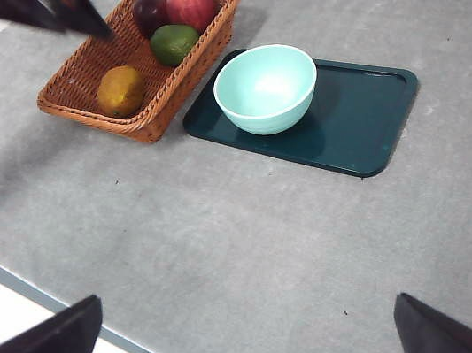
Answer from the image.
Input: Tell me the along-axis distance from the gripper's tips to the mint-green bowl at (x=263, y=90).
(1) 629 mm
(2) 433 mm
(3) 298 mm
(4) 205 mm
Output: (2)
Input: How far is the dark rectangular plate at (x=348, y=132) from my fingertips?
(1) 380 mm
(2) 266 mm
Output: (1)
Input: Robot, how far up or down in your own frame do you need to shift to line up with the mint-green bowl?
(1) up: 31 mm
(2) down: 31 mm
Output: (1)
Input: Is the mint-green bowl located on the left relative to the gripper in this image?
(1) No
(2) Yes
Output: (1)
